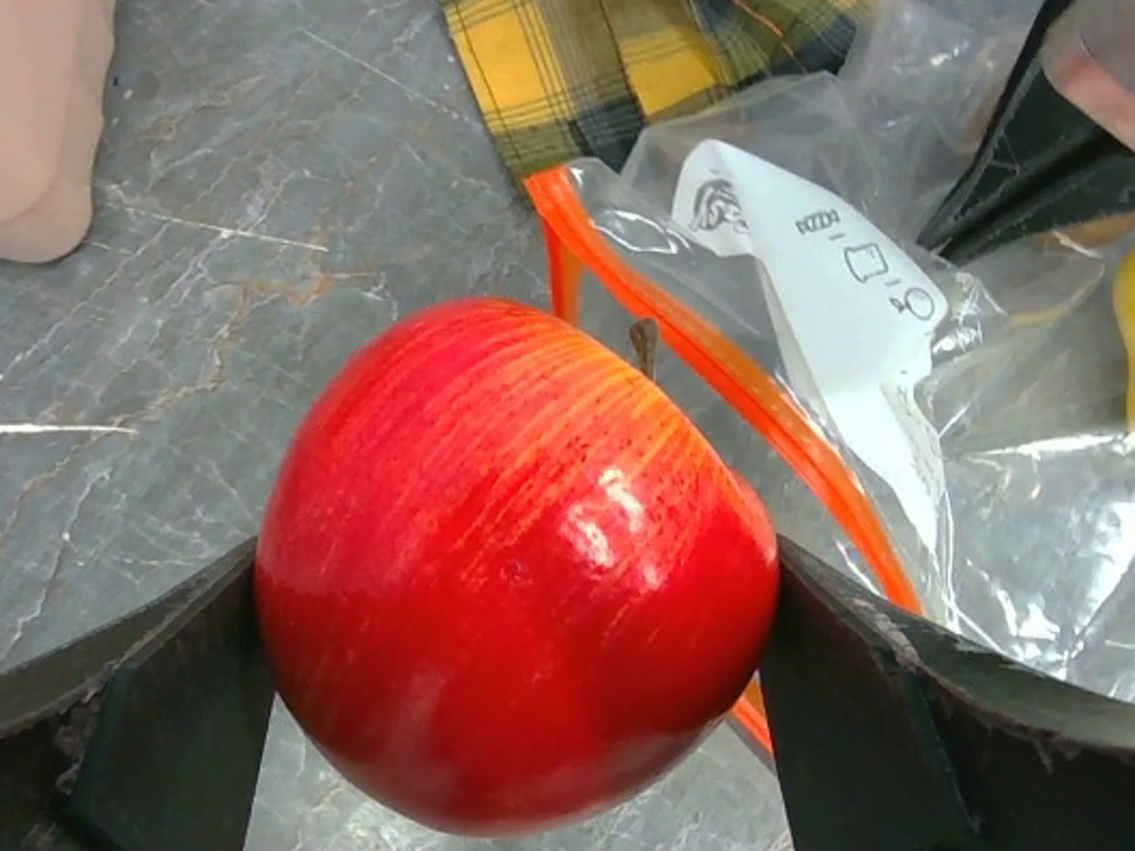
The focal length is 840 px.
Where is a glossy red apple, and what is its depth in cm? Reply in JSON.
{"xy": [519, 564], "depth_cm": 10.3}
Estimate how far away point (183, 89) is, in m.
0.308
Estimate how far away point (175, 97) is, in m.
0.307
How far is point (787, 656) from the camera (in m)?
0.126
